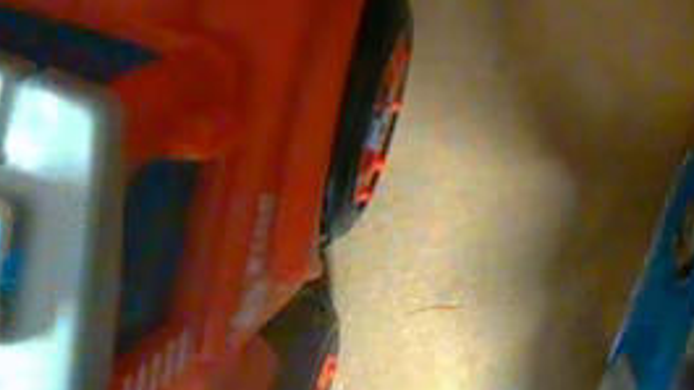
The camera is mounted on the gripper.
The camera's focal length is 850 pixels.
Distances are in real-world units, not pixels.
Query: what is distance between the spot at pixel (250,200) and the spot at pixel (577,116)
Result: My estimate is 5.0 centimetres.
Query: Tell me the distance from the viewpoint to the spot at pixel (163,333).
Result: Somewhere near 9.2 centimetres.
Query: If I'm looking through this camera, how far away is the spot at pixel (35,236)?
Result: 7.2 centimetres from the camera.
